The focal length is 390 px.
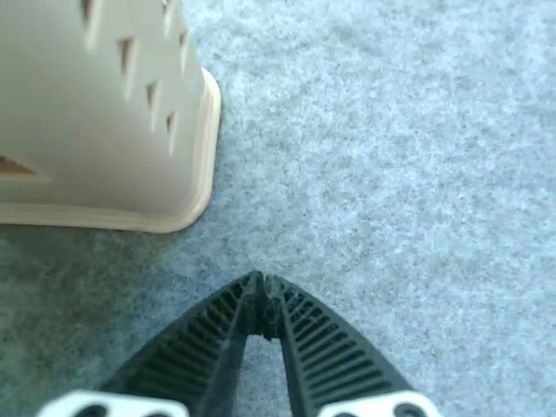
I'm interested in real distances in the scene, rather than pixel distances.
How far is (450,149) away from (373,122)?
0.033 metres

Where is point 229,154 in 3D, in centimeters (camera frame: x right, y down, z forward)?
(-2.4, -2.3, 16.1)

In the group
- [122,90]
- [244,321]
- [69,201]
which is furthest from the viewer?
[69,201]

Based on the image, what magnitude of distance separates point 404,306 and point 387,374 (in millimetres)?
67

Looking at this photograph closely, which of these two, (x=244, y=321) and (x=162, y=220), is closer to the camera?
(x=244, y=321)

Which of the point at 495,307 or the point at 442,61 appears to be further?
the point at 442,61

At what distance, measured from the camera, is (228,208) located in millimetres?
156

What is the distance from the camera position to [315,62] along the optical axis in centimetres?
17.1

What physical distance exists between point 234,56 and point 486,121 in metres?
0.111

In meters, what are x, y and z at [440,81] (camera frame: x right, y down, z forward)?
(0.065, -0.055, 0.169)

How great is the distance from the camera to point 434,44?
0.174 meters

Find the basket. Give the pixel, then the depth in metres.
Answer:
[96,112], 0.076 metres

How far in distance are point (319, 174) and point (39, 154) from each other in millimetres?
101

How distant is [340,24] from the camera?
17.6 cm

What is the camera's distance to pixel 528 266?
15.0 centimetres

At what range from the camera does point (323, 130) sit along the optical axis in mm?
164

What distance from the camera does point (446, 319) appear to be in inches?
5.70

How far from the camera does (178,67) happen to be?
11.6 centimetres
